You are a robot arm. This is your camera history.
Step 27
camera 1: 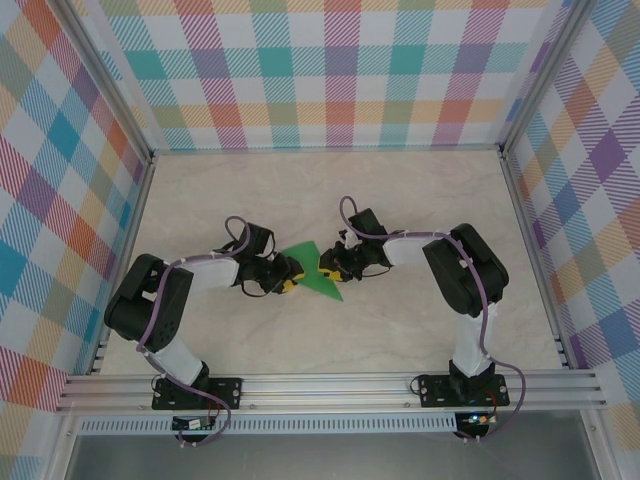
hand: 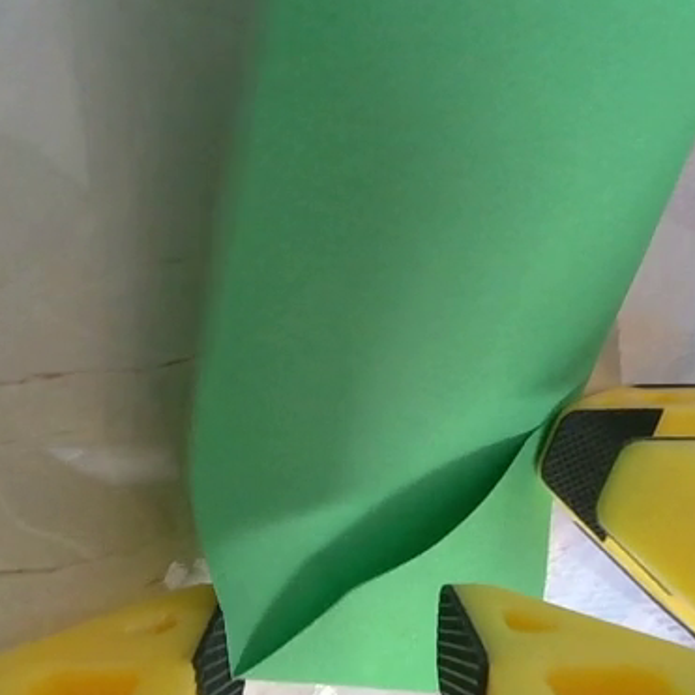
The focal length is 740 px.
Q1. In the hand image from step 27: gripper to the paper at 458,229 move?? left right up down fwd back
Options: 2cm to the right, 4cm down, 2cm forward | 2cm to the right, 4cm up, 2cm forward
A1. 2cm to the right, 4cm up, 2cm forward

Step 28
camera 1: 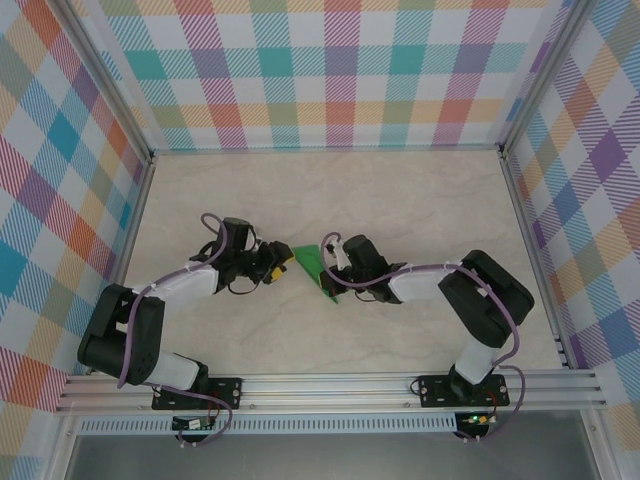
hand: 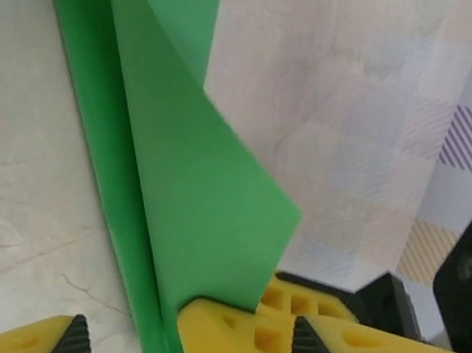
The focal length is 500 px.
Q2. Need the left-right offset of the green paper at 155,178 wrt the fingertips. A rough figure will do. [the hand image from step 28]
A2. 1cm to the left.

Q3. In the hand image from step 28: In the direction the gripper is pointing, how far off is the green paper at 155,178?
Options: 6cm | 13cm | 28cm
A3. 6cm

